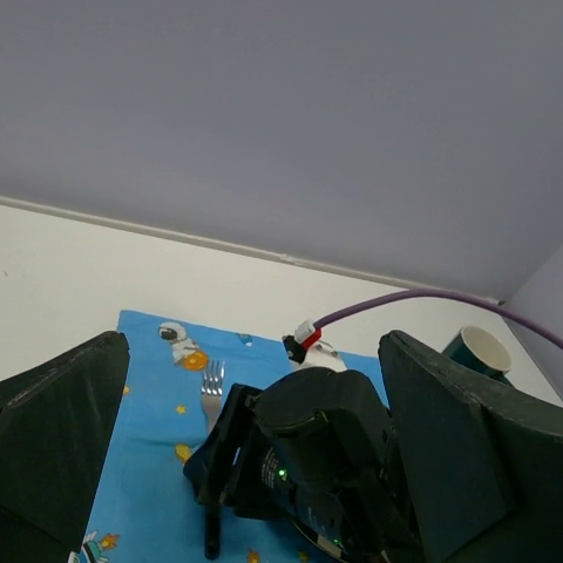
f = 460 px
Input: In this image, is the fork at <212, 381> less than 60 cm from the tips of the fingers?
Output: yes
